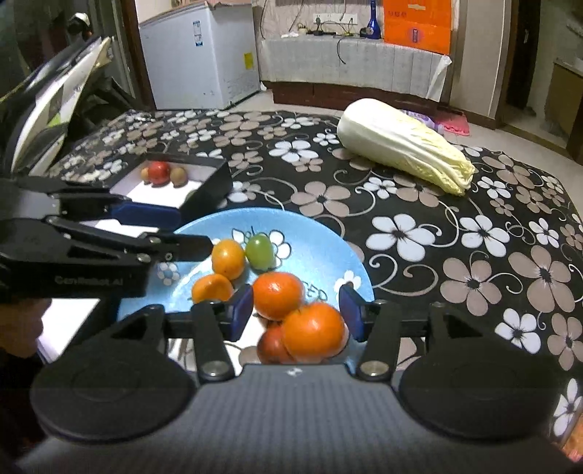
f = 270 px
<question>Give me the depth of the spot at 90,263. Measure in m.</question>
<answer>0.090 m</answer>
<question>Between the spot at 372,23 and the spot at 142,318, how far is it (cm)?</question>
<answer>197.6 cm</answer>
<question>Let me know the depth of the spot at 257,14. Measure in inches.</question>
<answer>67.3 in</answer>
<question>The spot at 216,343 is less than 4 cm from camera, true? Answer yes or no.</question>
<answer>no</answer>
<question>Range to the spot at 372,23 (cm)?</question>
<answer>138.6 cm</answer>
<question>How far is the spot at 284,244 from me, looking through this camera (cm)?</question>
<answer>25.4 cm</answer>
